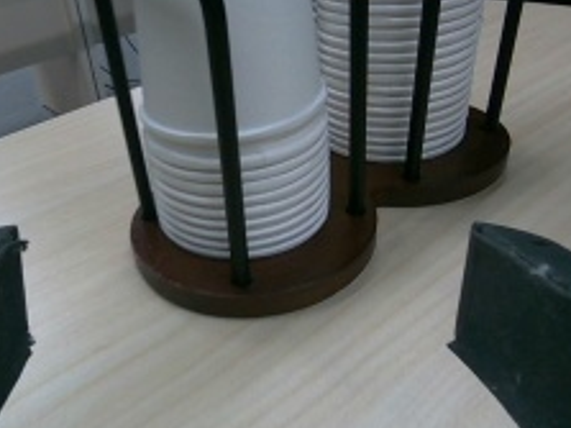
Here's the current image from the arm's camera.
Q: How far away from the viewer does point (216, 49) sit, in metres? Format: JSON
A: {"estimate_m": 0.153}
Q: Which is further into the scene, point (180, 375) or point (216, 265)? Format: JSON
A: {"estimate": "point (216, 265)"}
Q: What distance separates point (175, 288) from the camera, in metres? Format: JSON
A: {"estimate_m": 0.207}
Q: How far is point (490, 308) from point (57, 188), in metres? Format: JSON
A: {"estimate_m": 0.258}
